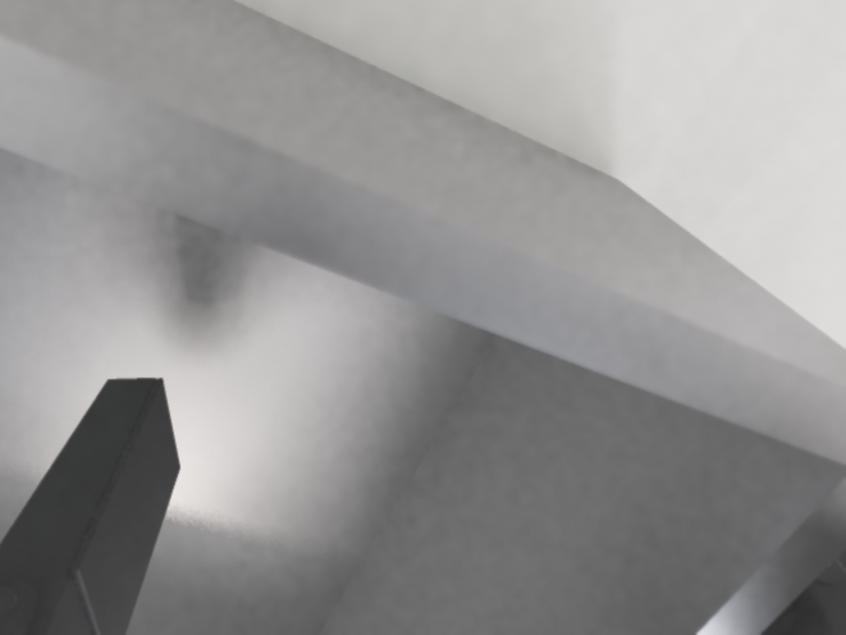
- I need the approach-axis distance from the fingertips to the bin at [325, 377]. Use centimeters.
- 2.4 cm.
- I need the approach-axis distance from the fingertips to the point at [791, 208]. Use centimeters.
- 3.2 cm.
- I need the approach-axis distance from the fingertips to the point at [195, 451]. Use centimeters.
- 2.3 cm.
- Follow the gripper's pointing line: does it get within 0.6 cm of the bin?
- No.
